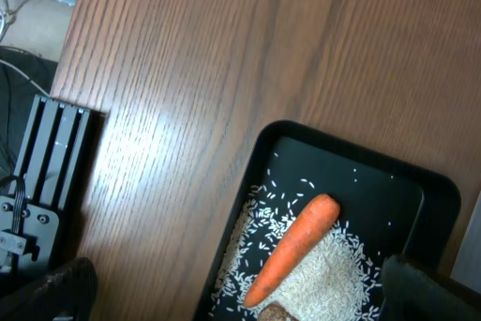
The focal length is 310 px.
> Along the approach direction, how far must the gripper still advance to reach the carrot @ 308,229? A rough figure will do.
6 in
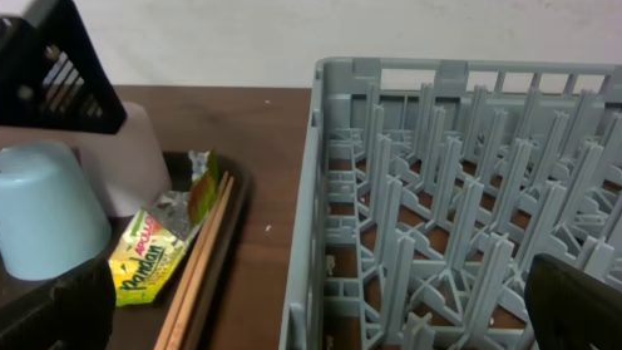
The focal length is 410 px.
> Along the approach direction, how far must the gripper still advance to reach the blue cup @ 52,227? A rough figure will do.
6 in
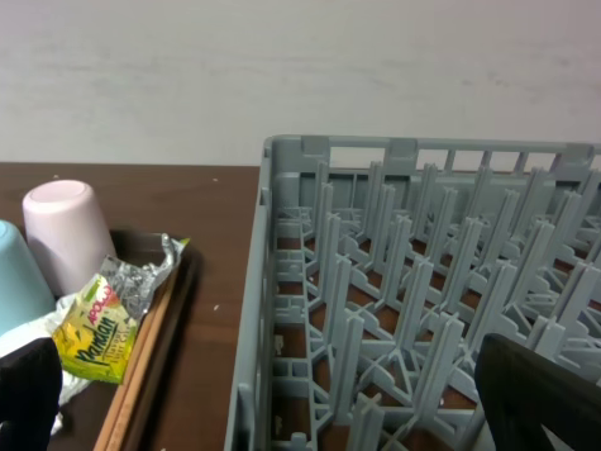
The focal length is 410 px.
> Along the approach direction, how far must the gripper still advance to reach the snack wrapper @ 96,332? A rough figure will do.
7 in
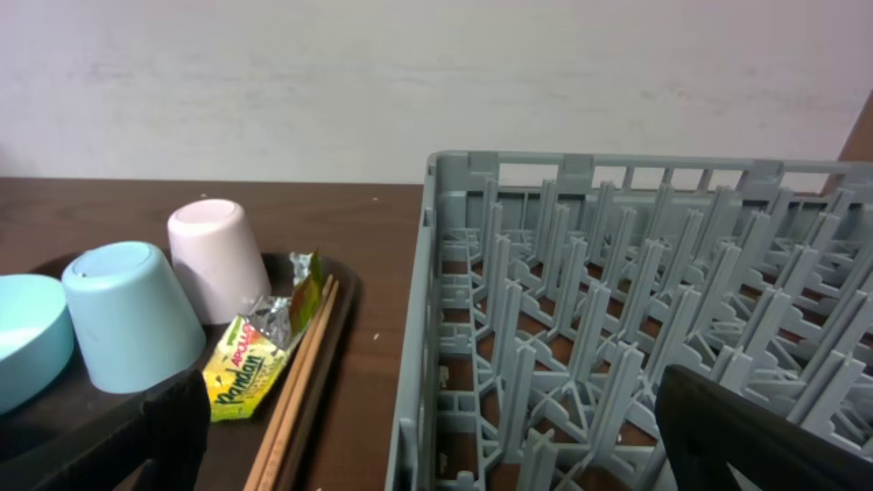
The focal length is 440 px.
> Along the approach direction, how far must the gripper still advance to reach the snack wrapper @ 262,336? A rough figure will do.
7 in
